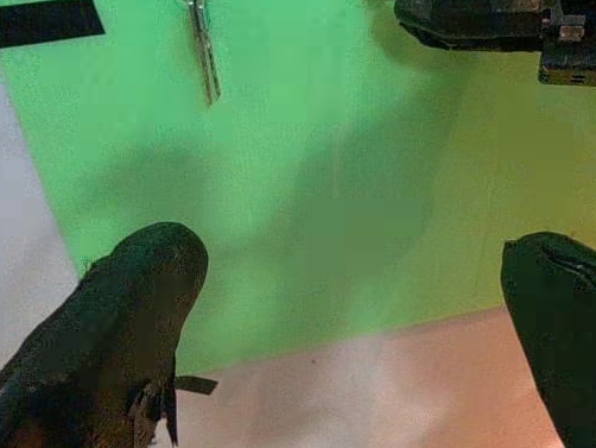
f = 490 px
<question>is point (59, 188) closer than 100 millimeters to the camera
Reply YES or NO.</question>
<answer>NO</answer>
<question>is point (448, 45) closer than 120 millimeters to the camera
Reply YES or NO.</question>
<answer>NO</answer>
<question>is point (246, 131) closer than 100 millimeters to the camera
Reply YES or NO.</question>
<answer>NO</answer>
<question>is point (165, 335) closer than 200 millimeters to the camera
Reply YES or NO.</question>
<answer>YES</answer>
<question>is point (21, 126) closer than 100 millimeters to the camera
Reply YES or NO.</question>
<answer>NO</answer>
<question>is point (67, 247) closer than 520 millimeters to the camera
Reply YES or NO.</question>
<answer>YES</answer>
